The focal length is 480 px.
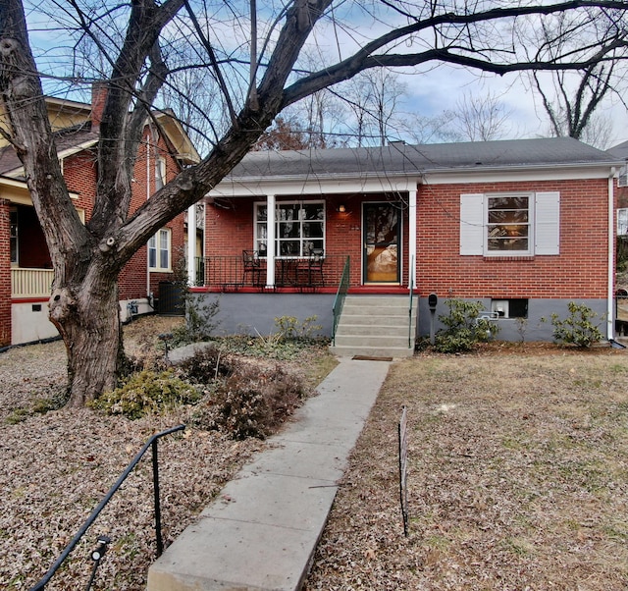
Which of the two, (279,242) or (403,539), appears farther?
(279,242)

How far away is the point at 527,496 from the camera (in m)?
3.39

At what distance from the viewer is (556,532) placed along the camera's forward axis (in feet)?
9.62

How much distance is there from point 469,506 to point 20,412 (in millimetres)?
4546

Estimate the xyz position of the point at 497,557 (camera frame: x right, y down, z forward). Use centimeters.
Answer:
(103, 147, 269)

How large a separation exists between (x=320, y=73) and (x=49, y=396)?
4862 millimetres

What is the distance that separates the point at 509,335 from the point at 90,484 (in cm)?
945

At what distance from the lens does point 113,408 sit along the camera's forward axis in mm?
4945

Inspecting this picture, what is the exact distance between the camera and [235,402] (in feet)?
15.8

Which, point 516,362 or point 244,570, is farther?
point 516,362

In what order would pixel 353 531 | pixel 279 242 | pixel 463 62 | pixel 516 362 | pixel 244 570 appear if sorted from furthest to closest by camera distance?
pixel 279 242 > pixel 516 362 > pixel 463 62 > pixel 353 531 > pixel 244 570

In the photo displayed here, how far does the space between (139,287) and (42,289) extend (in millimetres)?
4112

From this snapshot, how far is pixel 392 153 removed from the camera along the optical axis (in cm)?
1266

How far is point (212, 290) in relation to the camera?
447 inches

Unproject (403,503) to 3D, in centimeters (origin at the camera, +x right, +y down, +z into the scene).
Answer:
(54, 126, 290)

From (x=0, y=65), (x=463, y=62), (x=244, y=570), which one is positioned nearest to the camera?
(x=244, y=570)

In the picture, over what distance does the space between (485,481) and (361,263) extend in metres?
8.80

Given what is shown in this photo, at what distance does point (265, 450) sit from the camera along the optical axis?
4.32 meters

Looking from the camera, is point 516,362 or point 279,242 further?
point 279,242

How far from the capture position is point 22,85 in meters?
4.83

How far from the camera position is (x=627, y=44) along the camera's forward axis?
557cm

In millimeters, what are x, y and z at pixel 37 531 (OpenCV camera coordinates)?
(-1680, 1435, 2916)

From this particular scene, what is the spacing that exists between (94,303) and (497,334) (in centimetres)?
839
